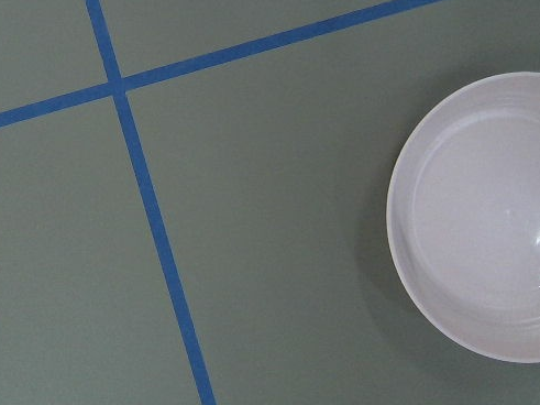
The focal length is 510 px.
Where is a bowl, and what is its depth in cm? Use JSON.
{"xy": [475, 198], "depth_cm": 37.7}
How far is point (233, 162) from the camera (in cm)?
37.9
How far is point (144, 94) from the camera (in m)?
0.379
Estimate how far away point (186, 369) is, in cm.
37.5
